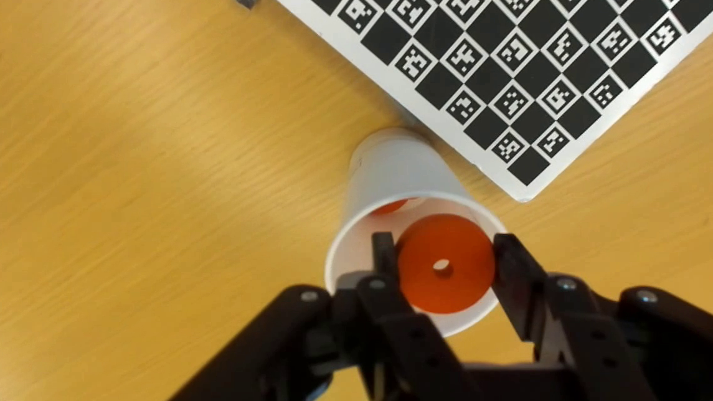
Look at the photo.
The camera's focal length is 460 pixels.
> what is distance between pixel (481,17) and pixel (85,141)
I need it in mm.
About 246 mm
> What's the depth of pixel (118,336) in this frame? I need it in mm.
About 376 mm
> I'm trying to tell which is farther from the camera, pixel (85,141) or pixel (481,17).
Pixel (85,141)
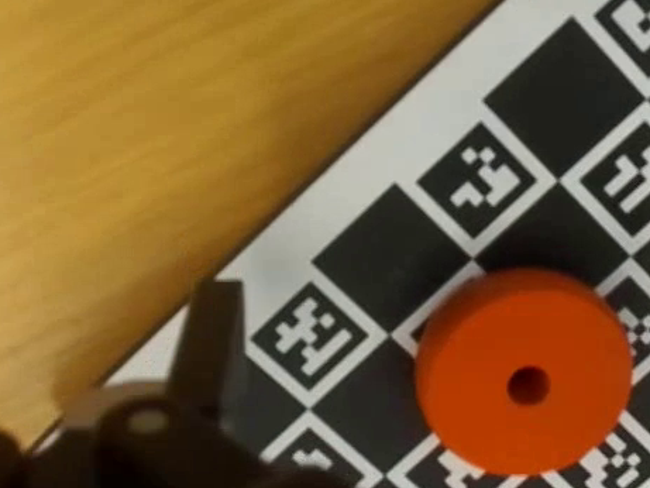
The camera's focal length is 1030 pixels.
> what is distance between pixel (463,292) and pixel (619,224)
I need it in mm.
About 30 mm
> What's the depth of pixel (296,188) in this frame? I need it in mm.
About 189 mm
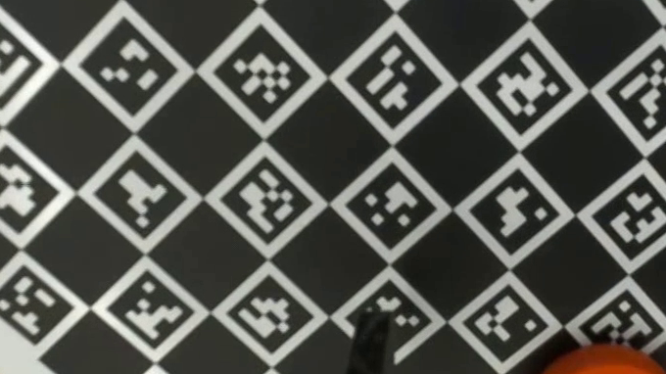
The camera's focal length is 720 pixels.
> what is distance between pixel (433,113) and pixel (322,0)
I need it in mm.
About 33 mm
> What's the depth of pixel (642,287) in this frame? I need it in mm.
About 159 mm
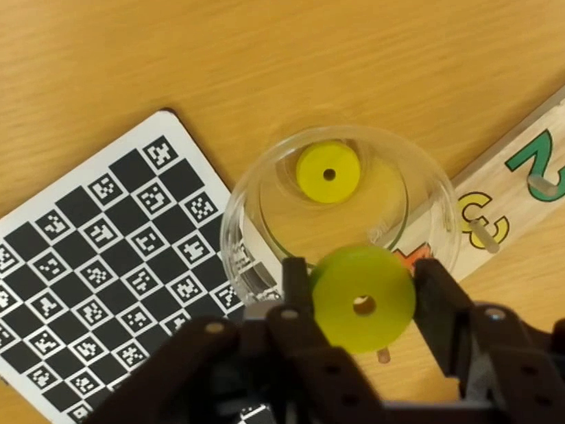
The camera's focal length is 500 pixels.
> what is distance between pixel (419,130) and pixel (339,412)
I need it in mm.
About 234 mm
> What's the depth of pixel (53,71) in this frame? I need it in mm.
About 276 mm
